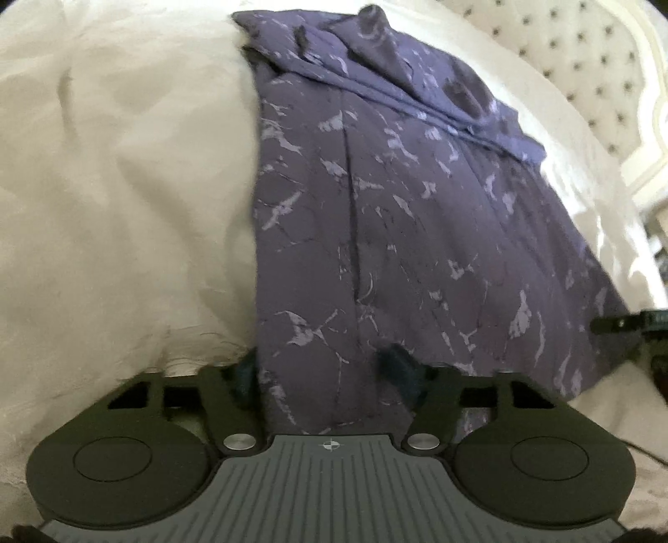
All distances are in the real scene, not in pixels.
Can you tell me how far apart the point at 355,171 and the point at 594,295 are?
12.88 inches

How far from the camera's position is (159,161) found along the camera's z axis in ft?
0.480

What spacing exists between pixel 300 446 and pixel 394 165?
18.6cm

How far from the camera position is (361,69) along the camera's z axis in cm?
27.7

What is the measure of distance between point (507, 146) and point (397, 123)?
23.1 centimetres

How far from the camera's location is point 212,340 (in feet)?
0.405

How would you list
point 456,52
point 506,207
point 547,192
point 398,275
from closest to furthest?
point 398,275 < point 506,207 < point 547,192 < point 456,52

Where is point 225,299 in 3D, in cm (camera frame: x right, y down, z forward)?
(-4.6, 0.9, 13.2)

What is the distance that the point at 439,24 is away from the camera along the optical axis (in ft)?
2.456

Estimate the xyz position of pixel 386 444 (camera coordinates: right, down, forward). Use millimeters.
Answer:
(12, 36, 62)

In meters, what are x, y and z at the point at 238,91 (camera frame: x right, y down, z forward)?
(-0.068, -0.140, 0.194)

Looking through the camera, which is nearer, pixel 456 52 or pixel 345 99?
pixel 345 99

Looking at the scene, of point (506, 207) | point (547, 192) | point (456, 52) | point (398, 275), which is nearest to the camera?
point (398, 275)

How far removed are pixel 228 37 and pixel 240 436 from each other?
0.329 m

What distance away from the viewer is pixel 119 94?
0.493 feet

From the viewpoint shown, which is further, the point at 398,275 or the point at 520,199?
the point at 520,199

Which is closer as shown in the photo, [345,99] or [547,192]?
[345,99]

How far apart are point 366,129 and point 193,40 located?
18.9cm

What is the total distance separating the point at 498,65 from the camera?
739mm

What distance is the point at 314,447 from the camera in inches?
2.39

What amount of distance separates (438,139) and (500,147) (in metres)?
0.154

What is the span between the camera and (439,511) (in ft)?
0.137

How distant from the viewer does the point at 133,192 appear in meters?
0.130
